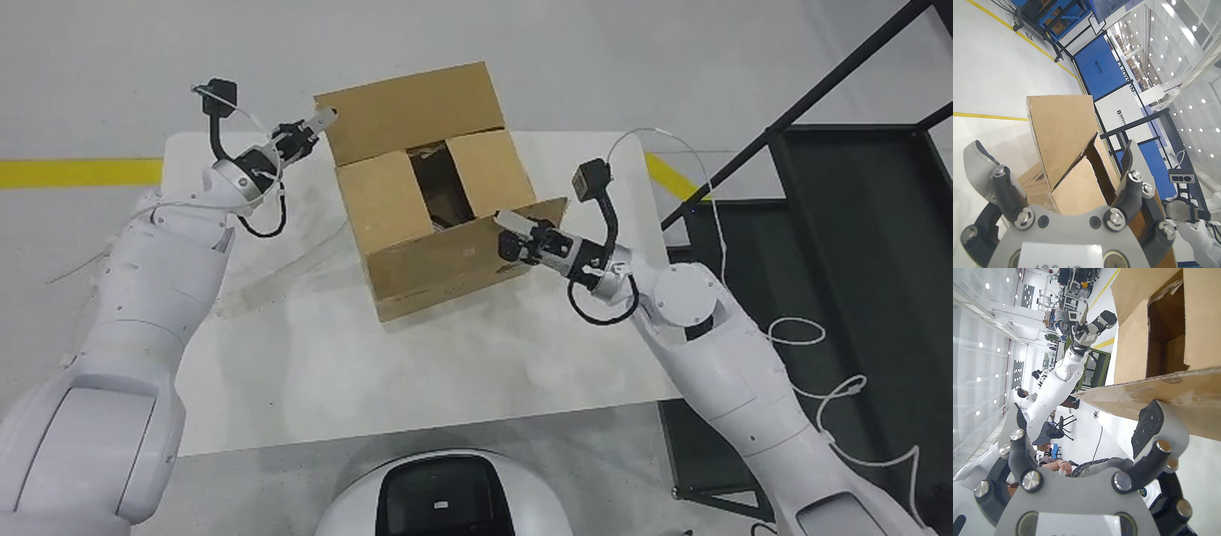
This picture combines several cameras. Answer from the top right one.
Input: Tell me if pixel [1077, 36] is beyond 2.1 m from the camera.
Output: yes
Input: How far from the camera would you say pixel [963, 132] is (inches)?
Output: The depth is 7.9 in.
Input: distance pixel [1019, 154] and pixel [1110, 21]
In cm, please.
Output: It comes to 380.4 cm.
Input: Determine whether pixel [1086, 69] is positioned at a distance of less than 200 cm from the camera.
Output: no
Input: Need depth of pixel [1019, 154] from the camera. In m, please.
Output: 0.300 m.
